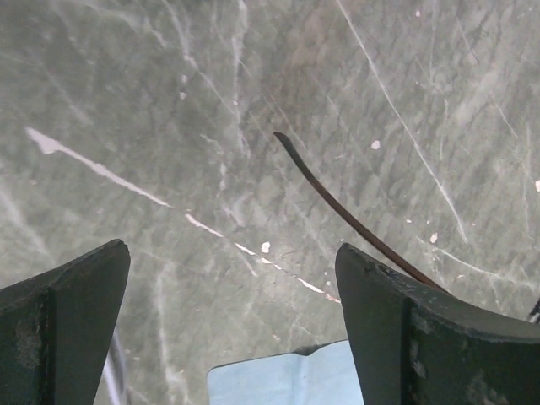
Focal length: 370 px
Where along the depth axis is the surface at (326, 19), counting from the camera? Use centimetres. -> Roughly 25.4 centimeters
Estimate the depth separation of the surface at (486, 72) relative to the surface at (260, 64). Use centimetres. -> Roughly 4.6 centimeters
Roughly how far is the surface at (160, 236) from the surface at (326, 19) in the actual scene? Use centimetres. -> Roughly 18.9 centimeters
